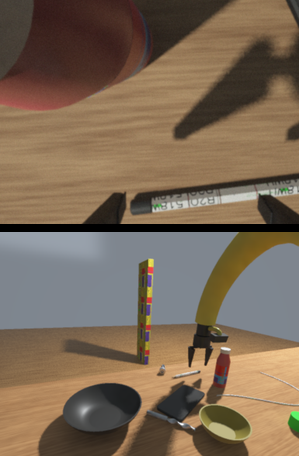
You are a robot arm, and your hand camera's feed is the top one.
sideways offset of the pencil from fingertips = Right: 0.026 m.
